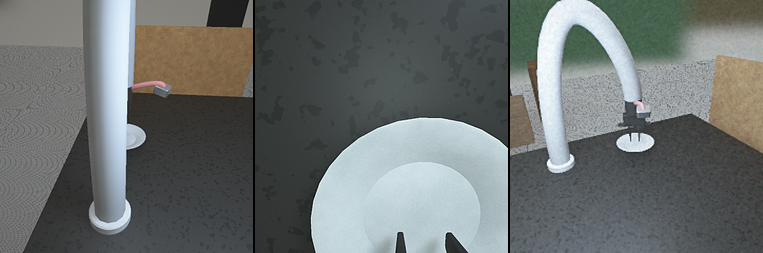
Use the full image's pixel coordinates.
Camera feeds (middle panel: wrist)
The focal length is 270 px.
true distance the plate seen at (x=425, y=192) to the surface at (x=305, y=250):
3.8 in
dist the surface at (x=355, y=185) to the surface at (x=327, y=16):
4.1 in
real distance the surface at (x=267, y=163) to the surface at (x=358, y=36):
4.0 in
